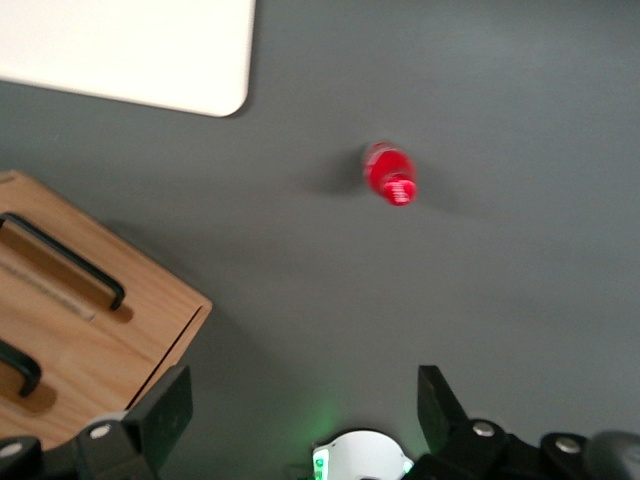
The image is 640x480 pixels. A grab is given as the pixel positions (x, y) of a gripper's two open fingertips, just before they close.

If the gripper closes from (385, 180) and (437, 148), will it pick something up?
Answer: No

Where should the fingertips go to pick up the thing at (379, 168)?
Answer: [[368, 193], [419, 164]]

